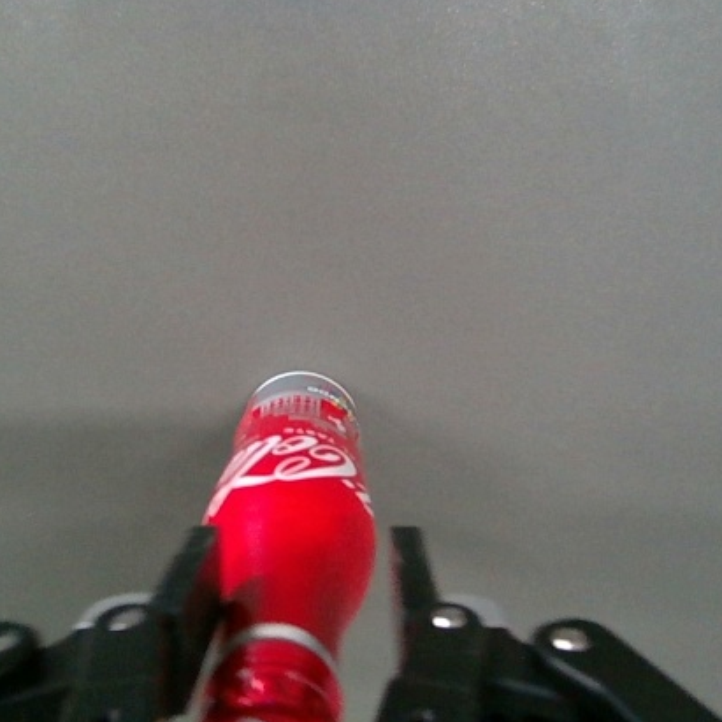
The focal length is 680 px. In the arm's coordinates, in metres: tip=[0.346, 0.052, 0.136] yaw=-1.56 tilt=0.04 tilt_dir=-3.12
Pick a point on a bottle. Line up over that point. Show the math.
Bottle: at (294, 496)
Where the gripper would land: (297, 562)
Offset right in the picture ≈ -0.002 m
Offset up in the picture ≈ 0.010 m
Picture right, in the arm's axes = (cos(yaw), sin(yaw)) = (cos(-1.56), sin(-1.56)) = (0.011, -1.000)
Picture up, in the arm's axes = (-sin(yaw), cos(yaw)) = (1.000, 0.011)
Move = offset right · picture right + offset up · picture up = -0.002 · (0.011, -1.000) + 0.010 · (1.000, 0.011) = (0.010, 0.002) m
New position = tip + move = (0.346, 0.052) + (0.010, 0.002) = (0.356, 0.054) m
Length of the move = √(0.010² + 0.002²) = 0.010 m
Lined up before moving (within 0.02 m)? 0.010 < 0.02, so yes
